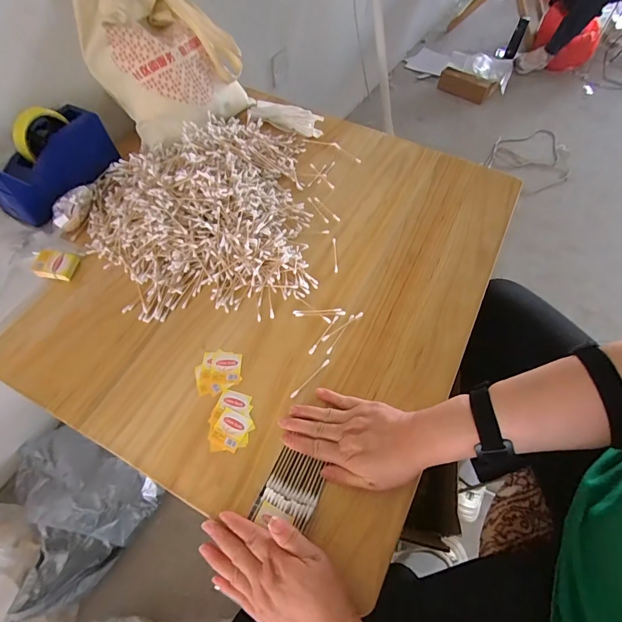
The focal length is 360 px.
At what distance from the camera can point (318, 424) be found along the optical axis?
434mm

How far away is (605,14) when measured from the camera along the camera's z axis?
73.15 inches

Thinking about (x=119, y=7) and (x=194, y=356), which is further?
(x=119, y=7)

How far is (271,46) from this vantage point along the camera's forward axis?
4.787ft

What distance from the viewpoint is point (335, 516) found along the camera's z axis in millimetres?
397

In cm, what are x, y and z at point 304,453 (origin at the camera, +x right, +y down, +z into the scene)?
(-0.4, 16.9, 42.3)

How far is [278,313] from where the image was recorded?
1.776 feet

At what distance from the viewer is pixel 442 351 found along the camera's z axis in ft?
1.658

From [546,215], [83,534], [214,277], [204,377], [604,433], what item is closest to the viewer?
[604,433]

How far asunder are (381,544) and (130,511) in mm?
639

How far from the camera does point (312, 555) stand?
35.0 cm

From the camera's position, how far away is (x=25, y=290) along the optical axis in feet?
1.829

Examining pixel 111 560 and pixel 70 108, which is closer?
pixel 70 108

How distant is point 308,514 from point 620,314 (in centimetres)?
127.6

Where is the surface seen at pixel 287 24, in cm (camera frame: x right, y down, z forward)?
(-7.9, -107.3, 136.0)

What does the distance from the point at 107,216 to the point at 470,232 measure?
627mm

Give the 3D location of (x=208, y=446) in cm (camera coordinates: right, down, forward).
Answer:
(-12.0, 16.5, 44.3)

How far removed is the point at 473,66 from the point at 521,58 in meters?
0.298

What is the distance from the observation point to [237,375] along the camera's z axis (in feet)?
1.610

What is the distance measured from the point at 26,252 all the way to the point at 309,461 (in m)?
0.535

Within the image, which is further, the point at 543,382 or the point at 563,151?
the point at 563,151

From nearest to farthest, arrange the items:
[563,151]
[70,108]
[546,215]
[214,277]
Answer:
[214,277]
[70,108]
[546,215]
[563,151]

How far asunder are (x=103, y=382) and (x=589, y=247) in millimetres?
1612
